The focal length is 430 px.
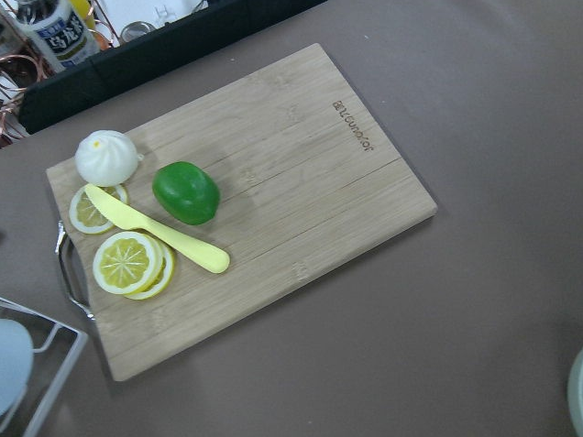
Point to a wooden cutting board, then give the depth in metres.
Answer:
(273, 200), 0.418 metres

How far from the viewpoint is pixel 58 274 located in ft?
1.375

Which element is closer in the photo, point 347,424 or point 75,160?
point 347,424

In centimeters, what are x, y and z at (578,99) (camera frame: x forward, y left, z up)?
(45.6, -30.9, 12.8)

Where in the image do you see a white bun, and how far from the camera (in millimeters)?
(106, 157), 405 millimeters

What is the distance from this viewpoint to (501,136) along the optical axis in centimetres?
44.5

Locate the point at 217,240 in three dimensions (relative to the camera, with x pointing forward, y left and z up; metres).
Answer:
(0.405, 0.070, -0.021)

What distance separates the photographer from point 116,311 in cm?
38.5

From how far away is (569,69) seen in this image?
47.1cm

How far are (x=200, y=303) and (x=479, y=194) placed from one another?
0.950ft

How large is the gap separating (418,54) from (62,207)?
16.61 inches

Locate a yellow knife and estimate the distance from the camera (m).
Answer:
(153,228), 0.403 m

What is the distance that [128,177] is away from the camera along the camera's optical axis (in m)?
0.426

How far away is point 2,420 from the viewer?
0.365 meters

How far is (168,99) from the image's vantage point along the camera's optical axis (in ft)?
1.606

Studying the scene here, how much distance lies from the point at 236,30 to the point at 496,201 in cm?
34.6

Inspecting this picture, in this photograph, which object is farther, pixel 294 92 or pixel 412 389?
pixel 294 92

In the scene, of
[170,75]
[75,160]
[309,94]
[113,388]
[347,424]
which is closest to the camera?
[347,424]

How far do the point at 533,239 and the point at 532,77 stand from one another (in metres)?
0.192

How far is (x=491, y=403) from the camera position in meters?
0.353
